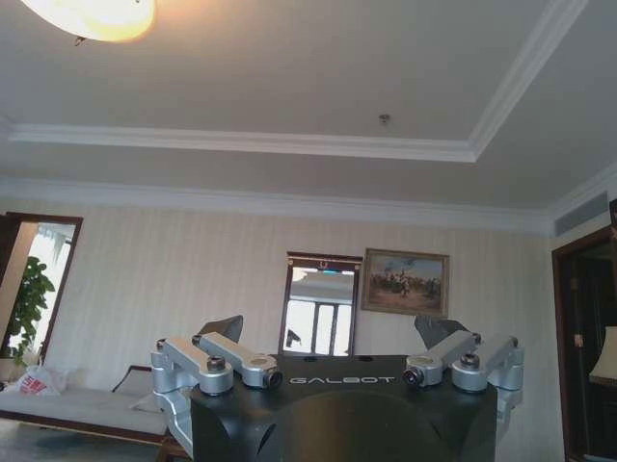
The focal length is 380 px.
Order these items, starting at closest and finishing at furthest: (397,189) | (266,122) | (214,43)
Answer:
(214,43), (266,122), (397,189)

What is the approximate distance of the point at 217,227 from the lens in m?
3.956

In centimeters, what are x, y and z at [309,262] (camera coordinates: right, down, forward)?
(0.1, 26.3, 372.2)

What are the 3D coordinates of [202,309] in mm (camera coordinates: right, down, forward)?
(-1053, 732, 3744)

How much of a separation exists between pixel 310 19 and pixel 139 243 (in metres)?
2.995

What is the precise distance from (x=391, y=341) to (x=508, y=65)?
2.418m

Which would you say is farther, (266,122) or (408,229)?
(408,229)

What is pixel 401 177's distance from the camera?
327.3 cm

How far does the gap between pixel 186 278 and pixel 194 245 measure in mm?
344

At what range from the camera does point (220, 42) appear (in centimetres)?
210.0

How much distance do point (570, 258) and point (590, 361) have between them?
88.1 centimetres

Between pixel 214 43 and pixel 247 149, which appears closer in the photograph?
pixel 214 43

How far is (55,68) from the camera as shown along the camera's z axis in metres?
2.448

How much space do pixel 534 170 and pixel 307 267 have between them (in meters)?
2.108

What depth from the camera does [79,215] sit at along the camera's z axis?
4129mm

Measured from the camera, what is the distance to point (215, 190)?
3961 mm

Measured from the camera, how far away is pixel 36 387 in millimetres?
3080

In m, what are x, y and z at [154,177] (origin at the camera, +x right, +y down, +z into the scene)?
(-1.553, -0.580, 3.798)

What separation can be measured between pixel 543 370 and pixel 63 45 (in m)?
4.348

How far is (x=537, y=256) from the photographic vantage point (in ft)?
11.787

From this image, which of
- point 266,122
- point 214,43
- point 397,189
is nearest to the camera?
point 214,43

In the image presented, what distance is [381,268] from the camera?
12.126 ft
